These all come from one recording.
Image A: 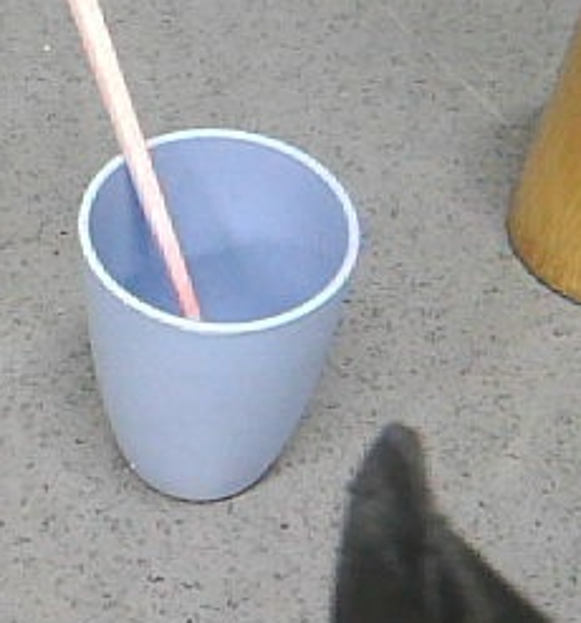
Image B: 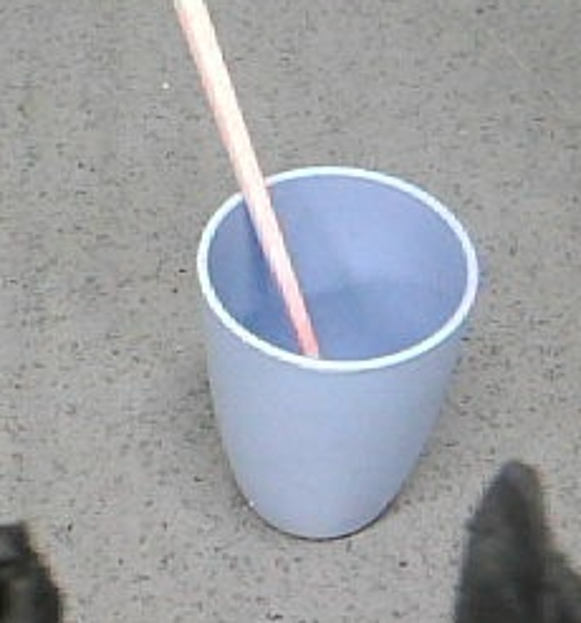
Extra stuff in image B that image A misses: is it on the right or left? left
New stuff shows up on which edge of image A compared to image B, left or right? right
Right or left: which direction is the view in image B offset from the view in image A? left
